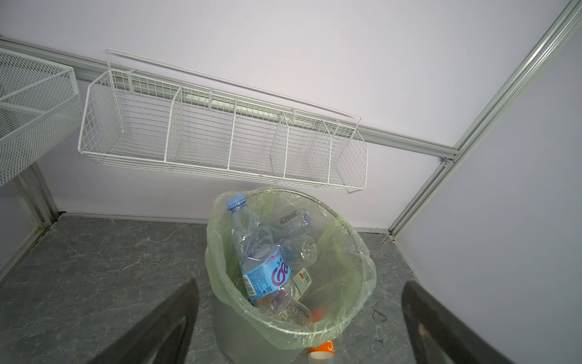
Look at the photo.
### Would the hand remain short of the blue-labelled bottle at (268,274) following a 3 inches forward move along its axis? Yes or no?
Yes

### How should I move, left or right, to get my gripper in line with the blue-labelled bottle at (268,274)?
left

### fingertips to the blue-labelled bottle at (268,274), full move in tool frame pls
1.6 inches left / 7.4 inches down / 6.7 inches forward

